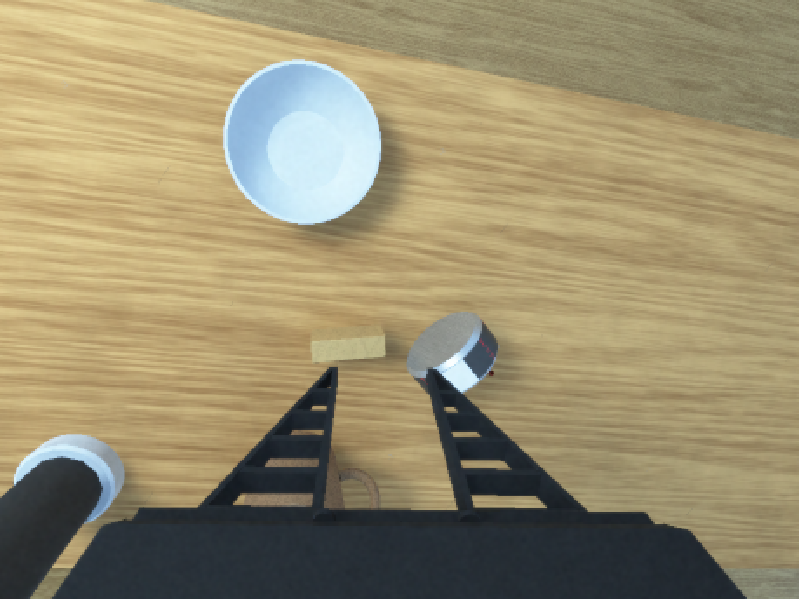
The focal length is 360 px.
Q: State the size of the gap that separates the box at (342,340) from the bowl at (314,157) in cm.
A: 10.8 centimeters.
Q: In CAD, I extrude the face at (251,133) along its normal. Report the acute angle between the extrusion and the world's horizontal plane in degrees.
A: 45°.
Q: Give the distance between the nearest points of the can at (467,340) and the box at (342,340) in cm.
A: 2.2 centimeters.
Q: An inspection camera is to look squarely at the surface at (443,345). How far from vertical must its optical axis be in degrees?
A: 90°.
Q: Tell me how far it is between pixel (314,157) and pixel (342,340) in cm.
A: 17.3 centimeters.
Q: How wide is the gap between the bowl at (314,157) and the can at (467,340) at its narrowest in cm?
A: 14.7 centimeters.
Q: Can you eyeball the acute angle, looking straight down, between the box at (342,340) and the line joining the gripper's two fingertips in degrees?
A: 3°.
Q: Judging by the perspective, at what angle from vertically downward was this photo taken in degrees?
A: 18°.
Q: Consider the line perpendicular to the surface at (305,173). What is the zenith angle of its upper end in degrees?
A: 0°.
